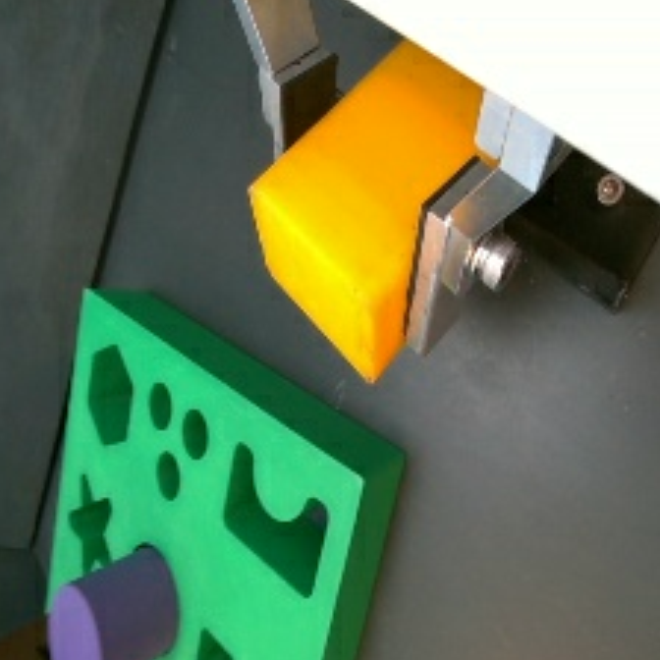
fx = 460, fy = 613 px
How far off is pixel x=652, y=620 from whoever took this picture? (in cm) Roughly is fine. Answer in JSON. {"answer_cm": 19}
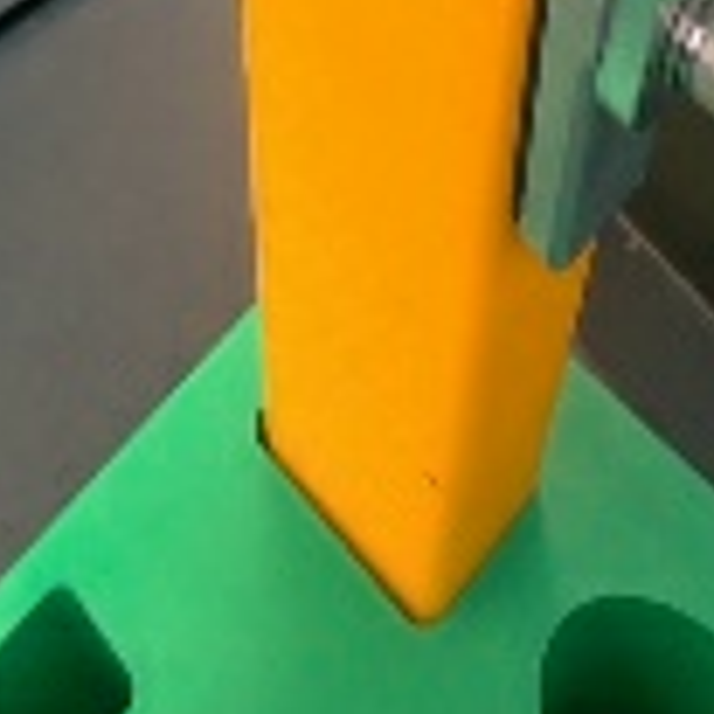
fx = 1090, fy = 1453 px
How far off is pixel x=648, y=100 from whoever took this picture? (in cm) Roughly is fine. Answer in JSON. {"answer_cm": 11}
